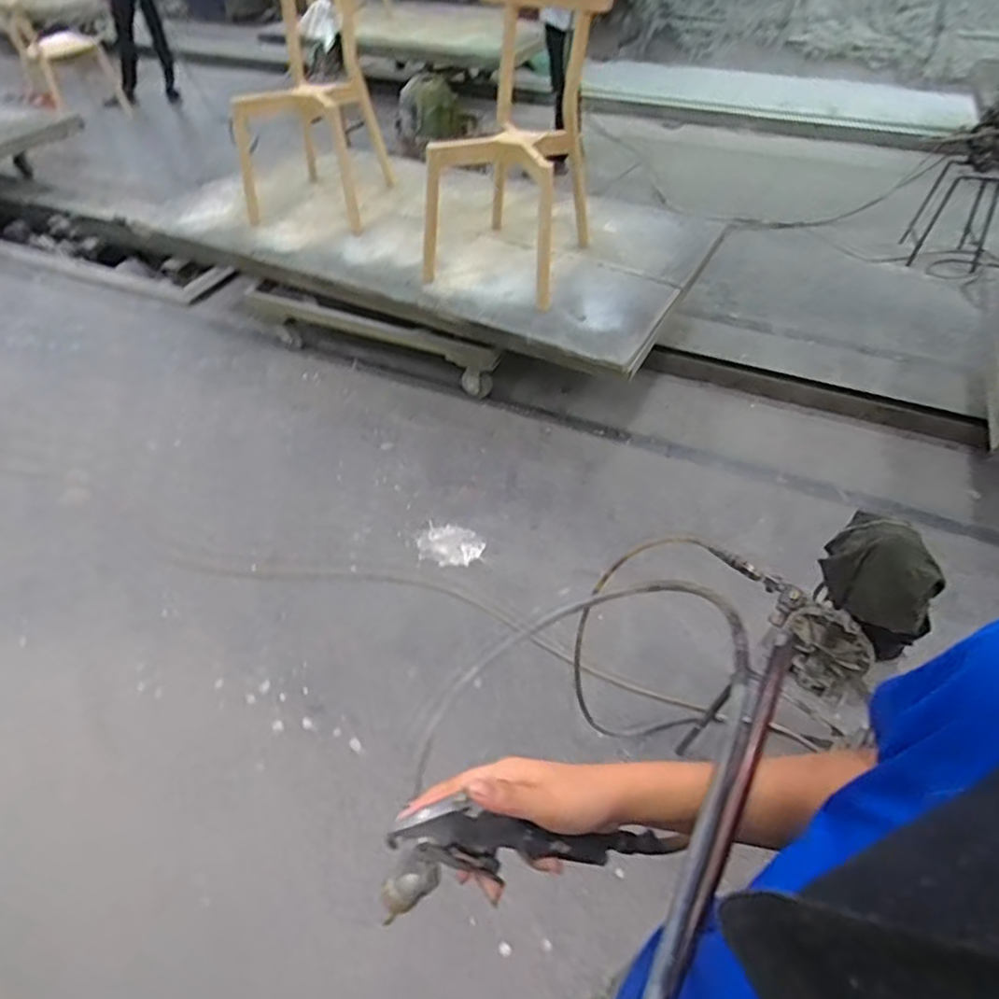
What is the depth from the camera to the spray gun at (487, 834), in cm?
48.5
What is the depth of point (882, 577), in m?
1.017
